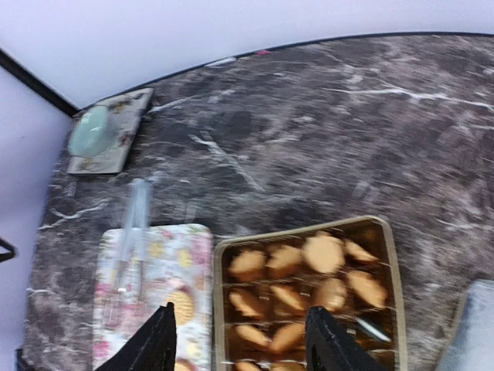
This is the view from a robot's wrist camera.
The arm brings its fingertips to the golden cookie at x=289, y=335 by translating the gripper 4.8cm to the right, 14.7cm down and 8.4cm forward.
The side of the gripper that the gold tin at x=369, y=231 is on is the right.
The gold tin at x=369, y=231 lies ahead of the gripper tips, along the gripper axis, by 13.3cm.
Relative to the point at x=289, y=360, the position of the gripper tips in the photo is higher.
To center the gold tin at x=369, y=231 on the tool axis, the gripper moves 12.6cm to the right and 5.5cm down.
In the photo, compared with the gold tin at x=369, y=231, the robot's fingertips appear lower.
